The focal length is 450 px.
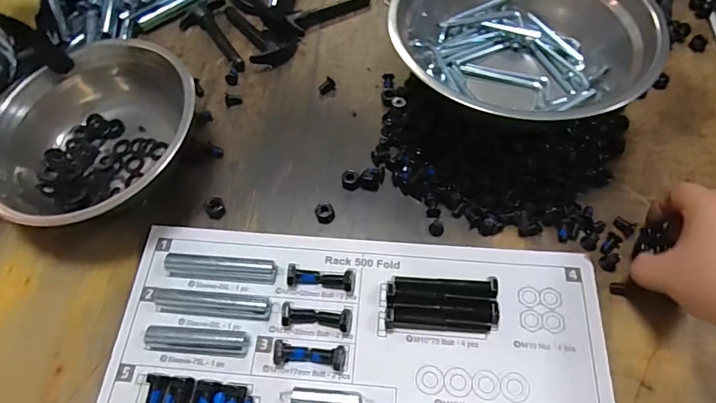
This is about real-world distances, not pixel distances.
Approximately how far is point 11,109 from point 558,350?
49.4 centimetres

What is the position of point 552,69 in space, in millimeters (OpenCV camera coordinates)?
(177, -120, 408)

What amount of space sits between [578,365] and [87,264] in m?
0.404

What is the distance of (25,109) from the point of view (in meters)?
0.401

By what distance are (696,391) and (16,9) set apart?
61.8 cm

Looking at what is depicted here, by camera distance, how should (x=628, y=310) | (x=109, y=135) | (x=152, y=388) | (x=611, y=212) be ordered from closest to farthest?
(x=152, y=388) → (x=628, y=310) → (x=611, y=212) → (x=109, y=135)

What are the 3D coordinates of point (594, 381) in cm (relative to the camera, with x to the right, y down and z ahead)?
(17.3, 13.1, 32.8)

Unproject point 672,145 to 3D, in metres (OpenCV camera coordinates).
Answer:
(0.302, -0.054, 0.431)

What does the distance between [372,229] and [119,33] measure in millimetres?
357

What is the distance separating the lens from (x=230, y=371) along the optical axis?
0.335 m

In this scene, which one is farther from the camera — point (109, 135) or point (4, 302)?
point (109, 135)

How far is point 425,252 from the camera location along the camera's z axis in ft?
1.249

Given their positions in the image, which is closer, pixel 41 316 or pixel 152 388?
pixel 152 388

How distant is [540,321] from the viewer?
34.9 cm

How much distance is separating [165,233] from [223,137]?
0.362 ft

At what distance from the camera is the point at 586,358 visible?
1.101ft

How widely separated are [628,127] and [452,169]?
0.618 feet

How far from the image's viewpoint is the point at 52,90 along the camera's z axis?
0.414 meters

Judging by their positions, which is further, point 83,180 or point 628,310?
point 83,180

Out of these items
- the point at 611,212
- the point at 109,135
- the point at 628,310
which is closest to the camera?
the point at 628,310

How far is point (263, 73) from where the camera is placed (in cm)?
47.7

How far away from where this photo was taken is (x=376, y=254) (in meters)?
0.378

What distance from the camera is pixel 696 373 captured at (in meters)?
0.335
